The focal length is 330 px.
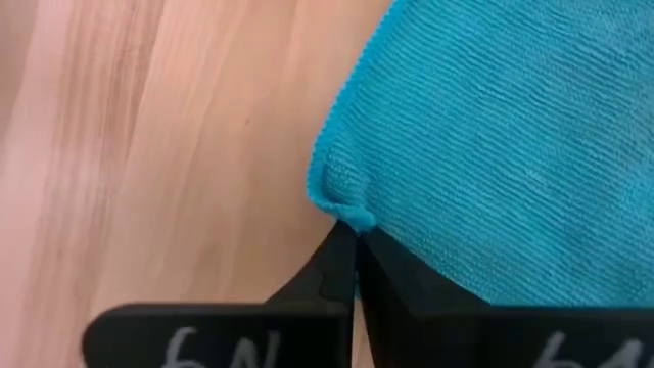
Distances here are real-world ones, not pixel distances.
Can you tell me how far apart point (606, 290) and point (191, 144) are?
0.132 meters

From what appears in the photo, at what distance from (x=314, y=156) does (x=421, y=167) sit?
0.033m

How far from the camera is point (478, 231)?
0.101 meters

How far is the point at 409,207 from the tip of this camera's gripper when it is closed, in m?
0.020

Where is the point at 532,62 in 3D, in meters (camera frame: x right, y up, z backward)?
(0.063, 0.037, -0.100)

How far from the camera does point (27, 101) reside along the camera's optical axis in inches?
4.07

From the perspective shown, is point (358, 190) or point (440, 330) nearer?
point (440, 330)

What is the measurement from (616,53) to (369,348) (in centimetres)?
11.4

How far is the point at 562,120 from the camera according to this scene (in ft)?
0.328

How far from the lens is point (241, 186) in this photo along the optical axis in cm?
10.0

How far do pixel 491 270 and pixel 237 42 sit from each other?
4.09 inches

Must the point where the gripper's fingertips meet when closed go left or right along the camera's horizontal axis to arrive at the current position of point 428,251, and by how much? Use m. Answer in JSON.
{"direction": "right", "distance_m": 0.021}

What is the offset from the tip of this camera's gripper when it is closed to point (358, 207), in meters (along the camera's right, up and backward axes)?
(-0.001, 0.012, 0.007)

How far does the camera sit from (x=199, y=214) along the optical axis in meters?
0.101

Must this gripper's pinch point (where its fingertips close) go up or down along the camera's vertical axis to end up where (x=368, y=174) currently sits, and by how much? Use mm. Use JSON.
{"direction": "up", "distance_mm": 22}

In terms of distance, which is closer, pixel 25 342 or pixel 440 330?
pixel 440 330

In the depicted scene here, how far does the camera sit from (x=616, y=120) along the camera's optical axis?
98 mm

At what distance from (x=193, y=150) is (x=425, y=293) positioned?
3.04 inches

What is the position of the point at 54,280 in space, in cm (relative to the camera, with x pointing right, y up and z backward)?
(-8.6, -3.0, -10.4)

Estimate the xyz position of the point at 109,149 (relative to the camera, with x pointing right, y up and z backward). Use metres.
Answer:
(-0.067, 0.011, -0.102)

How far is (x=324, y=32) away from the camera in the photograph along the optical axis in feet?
0.325

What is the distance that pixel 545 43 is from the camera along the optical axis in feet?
0.326

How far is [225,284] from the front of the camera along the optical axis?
0.101 meters

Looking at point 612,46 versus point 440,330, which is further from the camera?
point 612,46
